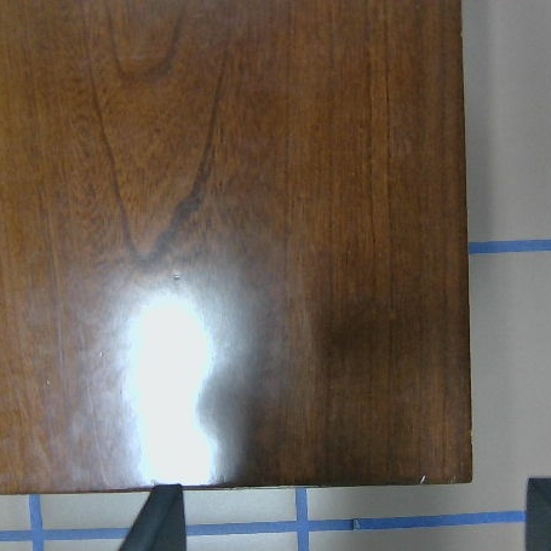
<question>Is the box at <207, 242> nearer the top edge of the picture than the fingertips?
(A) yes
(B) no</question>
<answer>A</answer>
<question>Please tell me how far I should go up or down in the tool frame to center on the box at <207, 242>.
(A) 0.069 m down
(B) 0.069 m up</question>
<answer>B</answer>
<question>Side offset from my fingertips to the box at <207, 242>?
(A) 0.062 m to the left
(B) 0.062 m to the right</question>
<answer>A</answer>
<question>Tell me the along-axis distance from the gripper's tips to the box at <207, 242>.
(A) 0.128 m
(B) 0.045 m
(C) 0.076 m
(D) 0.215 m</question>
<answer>A</answer>
